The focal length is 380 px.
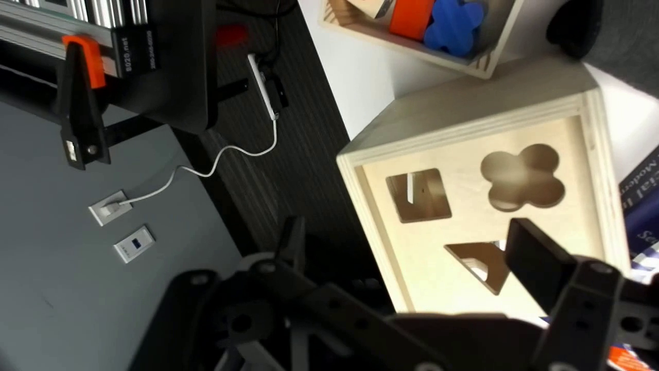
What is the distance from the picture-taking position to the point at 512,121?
0.612ft

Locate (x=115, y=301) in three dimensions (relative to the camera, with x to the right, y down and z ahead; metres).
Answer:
(-0.650, 0.339, 1.130)

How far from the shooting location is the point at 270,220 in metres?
1.549

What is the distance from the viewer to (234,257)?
1.557 meters

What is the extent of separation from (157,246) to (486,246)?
4.074 ft

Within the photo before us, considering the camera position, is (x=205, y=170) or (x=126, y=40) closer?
(x=126, y=40)

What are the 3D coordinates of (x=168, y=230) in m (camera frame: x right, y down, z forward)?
(-0.571, 0.148, 1.314)

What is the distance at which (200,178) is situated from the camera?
57.46 inches

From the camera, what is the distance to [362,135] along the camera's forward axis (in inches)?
10.08

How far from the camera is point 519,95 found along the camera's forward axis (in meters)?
0.205

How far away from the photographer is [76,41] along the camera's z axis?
287 millimetres

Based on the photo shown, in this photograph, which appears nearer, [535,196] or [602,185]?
[602,185]

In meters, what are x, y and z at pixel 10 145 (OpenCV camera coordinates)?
(-0.830, -0.110, 0.974)

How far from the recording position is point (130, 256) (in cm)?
118.9

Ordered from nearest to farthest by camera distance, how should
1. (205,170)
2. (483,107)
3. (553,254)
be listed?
(553,254)
(483,107)
(205,170)

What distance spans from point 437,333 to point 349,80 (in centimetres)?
29.9

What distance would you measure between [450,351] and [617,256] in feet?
0.549

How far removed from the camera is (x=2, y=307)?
912 millimetres

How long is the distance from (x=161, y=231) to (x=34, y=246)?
14.24 inches

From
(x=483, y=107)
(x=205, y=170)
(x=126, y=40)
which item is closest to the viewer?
(x=483, y=107)

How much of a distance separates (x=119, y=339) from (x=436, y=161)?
1.233 m
